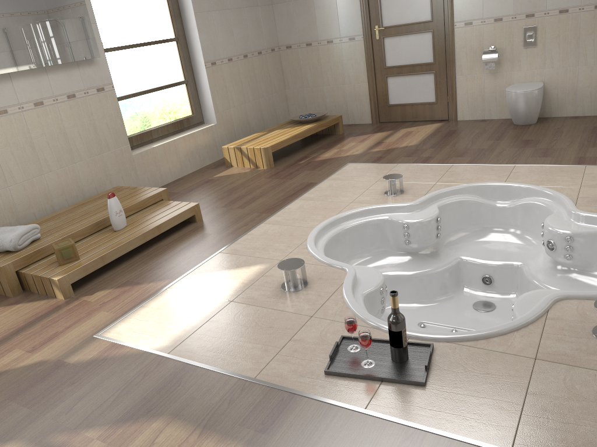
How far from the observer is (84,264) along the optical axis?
321 centimetres

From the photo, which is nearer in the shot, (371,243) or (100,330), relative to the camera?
(100,330)

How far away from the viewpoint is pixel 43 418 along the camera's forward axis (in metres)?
2.10

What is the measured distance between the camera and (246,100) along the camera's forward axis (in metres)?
6.29

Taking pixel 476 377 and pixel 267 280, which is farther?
pixel 267 280

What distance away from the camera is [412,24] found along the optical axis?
230 inches

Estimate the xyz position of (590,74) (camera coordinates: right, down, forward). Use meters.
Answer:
(2.90, -1.48, 5.13)

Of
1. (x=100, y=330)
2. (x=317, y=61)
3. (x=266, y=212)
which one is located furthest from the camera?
(x=317, y=61)

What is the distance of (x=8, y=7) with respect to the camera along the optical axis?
3738 mm

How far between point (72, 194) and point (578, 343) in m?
3.88

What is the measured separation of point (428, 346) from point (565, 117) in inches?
166

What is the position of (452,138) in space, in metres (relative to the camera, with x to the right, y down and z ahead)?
(1.56, -0.86, 5.25)

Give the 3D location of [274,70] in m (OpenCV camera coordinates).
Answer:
(-0.32, -1.99, 6.73)

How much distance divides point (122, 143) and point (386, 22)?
3.31 meters

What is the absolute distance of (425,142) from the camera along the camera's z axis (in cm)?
526

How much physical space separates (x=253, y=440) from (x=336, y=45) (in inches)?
215

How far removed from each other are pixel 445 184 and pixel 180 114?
120 inches

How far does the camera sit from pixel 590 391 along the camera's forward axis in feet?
5.89

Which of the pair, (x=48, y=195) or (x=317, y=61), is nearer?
(x=48, y=195)

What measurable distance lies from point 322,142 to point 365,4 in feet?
5.48

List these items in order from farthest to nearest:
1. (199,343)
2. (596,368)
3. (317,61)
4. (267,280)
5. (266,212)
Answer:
(317,61)
(266,212)
(267,280)
(199,343)
(596,368)

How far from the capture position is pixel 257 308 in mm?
2669

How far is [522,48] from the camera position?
5.35m
